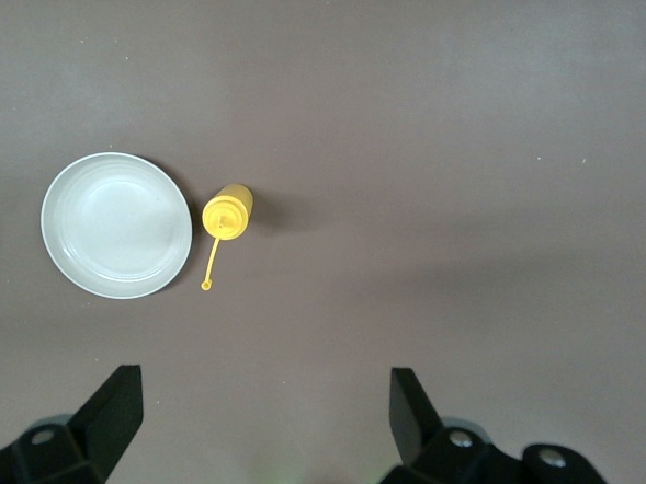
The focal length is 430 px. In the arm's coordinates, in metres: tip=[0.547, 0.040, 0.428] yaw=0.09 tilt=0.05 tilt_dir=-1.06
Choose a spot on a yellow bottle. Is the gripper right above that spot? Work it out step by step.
Yellow bottle: pixel (227, 210)
Spot straight below the gripper: (280, 216)
Offset right in the picture ≈ -0.052 m
Offset up in the picture ≈ 0.029 m
Picture right, in the arm's axes = (cos(yaw), sin(yaw)) = (cos(0.09), sin(0.09)) = (0.996, 0.090)
Picture up, in the arm's axes = (-sin(yaw), cos(yaw)) = (-0.090, 0.996)
Move = offset right × picture right + offset up × picture up = -0.052 × (0.996, 0.090) + 0.029 × (-0.090, 0.996) = (-0.054, 0.024) m
Goal = tip + move = (0.547, 0.040) + (-0.054, 0.024) = (0.493, 0.064) m
Distance to move = √((-0.054)² + 0.024²) = 0.059 m
Lined up (within 0.02 m)? 0.059 ≥ 0.02, so no
